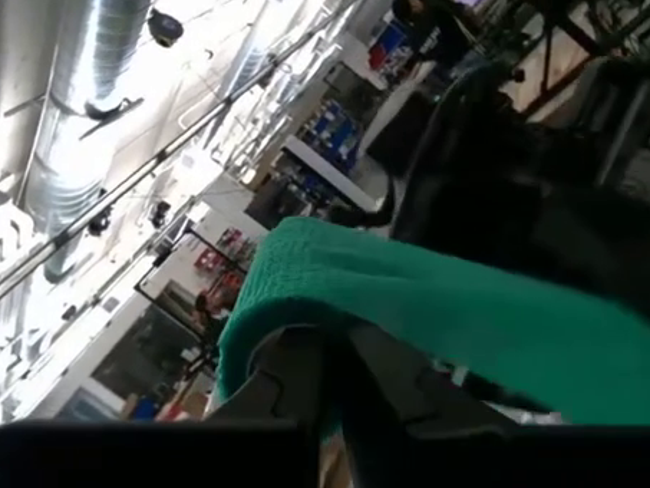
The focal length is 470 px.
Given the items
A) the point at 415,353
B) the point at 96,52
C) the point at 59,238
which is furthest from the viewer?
the point at 59,238

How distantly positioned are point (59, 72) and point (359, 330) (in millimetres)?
3038

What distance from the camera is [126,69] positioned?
8.800 feet

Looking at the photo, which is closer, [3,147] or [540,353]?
[540,353]

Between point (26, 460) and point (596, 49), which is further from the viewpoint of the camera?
point (596, 49)

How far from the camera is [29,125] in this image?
2717mm

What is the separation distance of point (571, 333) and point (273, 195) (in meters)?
4.027

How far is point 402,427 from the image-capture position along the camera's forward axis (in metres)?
0.062

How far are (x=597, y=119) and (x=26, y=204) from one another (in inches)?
145.26

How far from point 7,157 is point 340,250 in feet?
10.686

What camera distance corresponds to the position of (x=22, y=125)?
2650 millimetres

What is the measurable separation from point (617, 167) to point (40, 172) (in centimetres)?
340.4

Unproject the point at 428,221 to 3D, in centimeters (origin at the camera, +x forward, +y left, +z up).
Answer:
(22.0, -4.7, 1.0)

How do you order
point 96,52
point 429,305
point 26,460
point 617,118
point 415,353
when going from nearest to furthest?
point 26,460
point 415,353
point 429,305
point 617,118
point 96,52

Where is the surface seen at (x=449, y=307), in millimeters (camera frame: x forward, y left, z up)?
(113, -29, -15)

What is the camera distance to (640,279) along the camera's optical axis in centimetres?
18.8

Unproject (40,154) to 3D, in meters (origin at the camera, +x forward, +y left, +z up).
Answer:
(2.850, 1.833, 0.580)

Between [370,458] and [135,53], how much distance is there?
10.088ft

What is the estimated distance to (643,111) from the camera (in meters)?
0.204

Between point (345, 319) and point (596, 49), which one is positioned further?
point (596, 49)

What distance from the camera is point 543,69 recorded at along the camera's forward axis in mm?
2075

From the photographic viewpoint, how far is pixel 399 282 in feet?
0.363

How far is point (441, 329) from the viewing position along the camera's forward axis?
0.367ft
